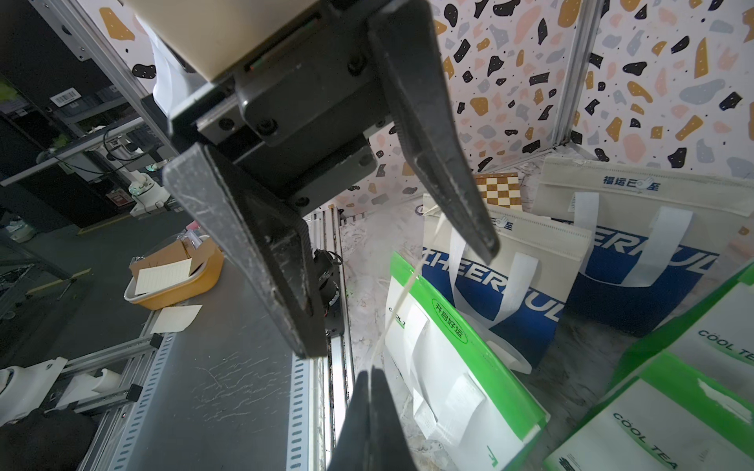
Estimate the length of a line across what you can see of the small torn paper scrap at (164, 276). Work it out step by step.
Actual span ≈ 14.1 cm
Edges: (136, 282), (189, 271)
Span in pixels = √((189 - 136)² + (282 - 271)²) = 54 px
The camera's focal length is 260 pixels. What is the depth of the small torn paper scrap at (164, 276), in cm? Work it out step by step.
Distance from the camera = focal length · actual span / span in pixels = 260 · 14.1 / 54 = 67.9 cm
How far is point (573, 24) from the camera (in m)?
0.63
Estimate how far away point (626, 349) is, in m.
0.42
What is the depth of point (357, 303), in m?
0.60
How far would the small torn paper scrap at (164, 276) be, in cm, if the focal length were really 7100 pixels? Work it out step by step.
Distance from the camera = focal length · actual span / span in pixels = 7100 · 14.1 / 54 = 1853.9 cm
